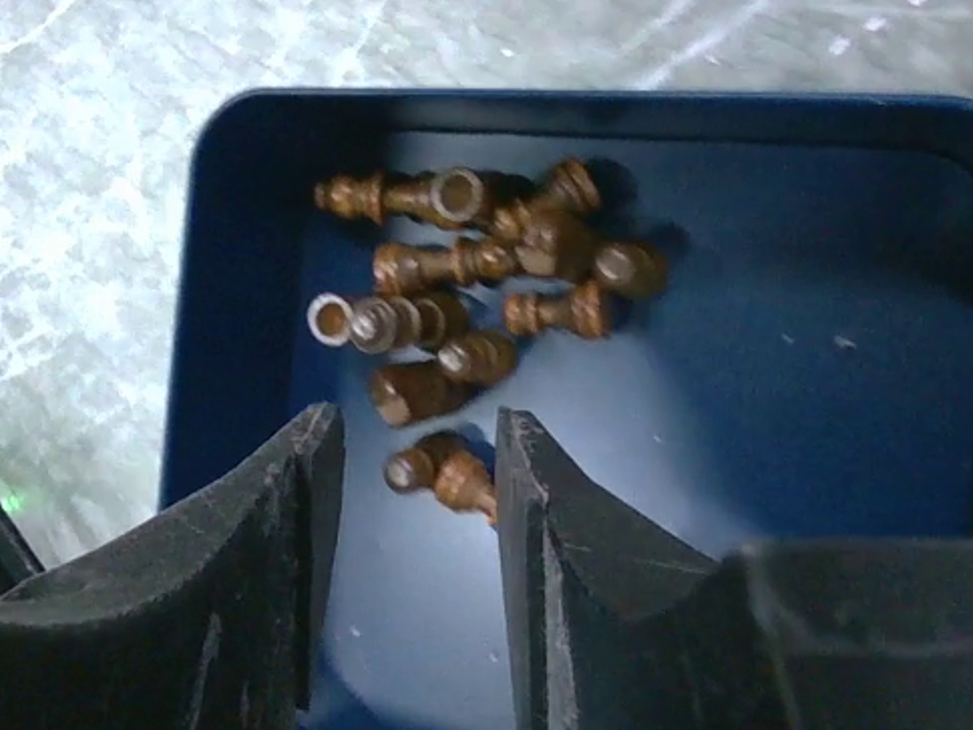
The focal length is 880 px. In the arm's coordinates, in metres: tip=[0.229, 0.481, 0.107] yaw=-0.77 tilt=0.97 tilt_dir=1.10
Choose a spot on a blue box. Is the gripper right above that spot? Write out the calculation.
Blue box: at (831, 445)
Where the gripper would land: (570, 403)
Offset right in the picture ≈ 0.064 m
Offset up in the picture ≈ -0.009 m
Picture right, in the arm's axes = (cos(yaw), sin(yaw)) = (cos(-0.77), sin(-0.77)) = (0.718, -0.696)
Picture up, in the arm's axes = (-sin(yaw), cos(yaw)) = (0.696, 0.718)
Move = offset right × picture right + offset up × picture up = 0.064 × (0.718, -0.696) + (-0.009) × (0.696, 0.718) = (0.040, -0.051) m
Goal = tip + move = (0.229, 0.481) + (0.040, -0.051) = (0.269, 0.430) m
Distance to move = √(0.040² + (-0.051)²) = 0.065 m
Lined up (within 0.02 m)? 0.065 ≥ 0.02, so no
